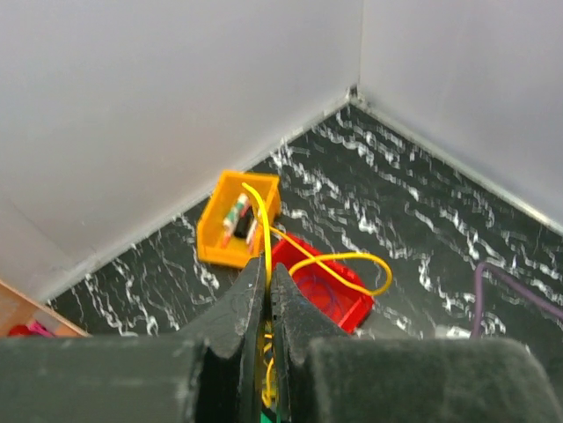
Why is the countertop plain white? It isn't; the surface is black with white marbling.
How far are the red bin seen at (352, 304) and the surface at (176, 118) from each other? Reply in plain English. Roughly 0.463 m.
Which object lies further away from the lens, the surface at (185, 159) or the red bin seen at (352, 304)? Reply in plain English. That would be the surface at (185, 159).
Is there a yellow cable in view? Yes, there is.
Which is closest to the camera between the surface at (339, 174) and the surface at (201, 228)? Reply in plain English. The surface at (201, 228), by the look of it.
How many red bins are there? One red bin.
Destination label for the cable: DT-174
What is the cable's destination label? The cable's destination label is DT-174.
